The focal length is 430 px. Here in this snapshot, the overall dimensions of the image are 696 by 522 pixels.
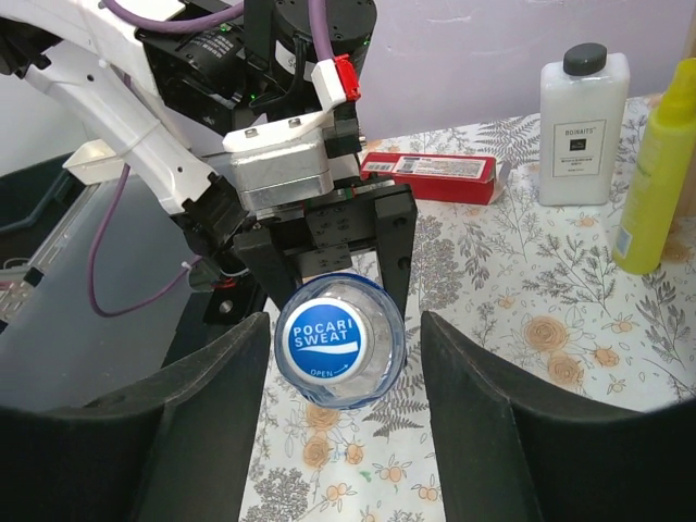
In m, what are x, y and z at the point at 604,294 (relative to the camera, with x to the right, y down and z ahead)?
(0.259, 0.029, 0.430)

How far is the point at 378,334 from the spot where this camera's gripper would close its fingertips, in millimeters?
32

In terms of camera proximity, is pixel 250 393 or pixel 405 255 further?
pixel 405 255

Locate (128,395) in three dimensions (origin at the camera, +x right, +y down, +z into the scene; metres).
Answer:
(-0.040, 0.024, 0.078)

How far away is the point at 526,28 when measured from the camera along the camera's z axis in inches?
23.43

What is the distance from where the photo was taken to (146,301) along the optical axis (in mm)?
648

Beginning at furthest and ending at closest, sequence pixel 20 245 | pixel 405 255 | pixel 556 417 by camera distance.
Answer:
pixel 20 245, pixel 405 255, pixel 556 417

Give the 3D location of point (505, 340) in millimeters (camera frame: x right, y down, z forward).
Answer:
(159, 76, 432)

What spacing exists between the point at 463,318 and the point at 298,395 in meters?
0.199

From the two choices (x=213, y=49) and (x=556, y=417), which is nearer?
(x=556, y=417)

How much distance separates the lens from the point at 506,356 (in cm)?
42.2

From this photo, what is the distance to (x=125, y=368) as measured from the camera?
57.7 centimetres

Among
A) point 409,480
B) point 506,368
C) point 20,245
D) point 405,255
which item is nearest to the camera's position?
point 506,368

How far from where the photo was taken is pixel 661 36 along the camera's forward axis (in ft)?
1.882

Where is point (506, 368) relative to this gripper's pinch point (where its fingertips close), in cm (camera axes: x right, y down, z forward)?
(3.6, 0.3, -5.6)

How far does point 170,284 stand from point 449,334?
619 mm

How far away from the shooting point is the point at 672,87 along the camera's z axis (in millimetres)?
308

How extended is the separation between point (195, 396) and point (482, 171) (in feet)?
1.719

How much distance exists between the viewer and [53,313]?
2.338ft

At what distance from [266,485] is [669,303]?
42.5 cm

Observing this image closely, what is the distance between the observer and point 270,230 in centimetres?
23.5

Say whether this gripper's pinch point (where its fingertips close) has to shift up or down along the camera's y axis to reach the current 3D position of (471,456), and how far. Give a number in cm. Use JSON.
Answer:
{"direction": "down", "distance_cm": 2.0}

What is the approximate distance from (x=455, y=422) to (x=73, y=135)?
152.4 centimetres

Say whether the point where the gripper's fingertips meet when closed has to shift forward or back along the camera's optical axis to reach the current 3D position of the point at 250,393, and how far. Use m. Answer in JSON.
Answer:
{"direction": "back", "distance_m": 0.029}

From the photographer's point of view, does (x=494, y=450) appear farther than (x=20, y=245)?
No

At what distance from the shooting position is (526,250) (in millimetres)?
492

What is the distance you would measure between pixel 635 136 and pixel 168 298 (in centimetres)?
68.7
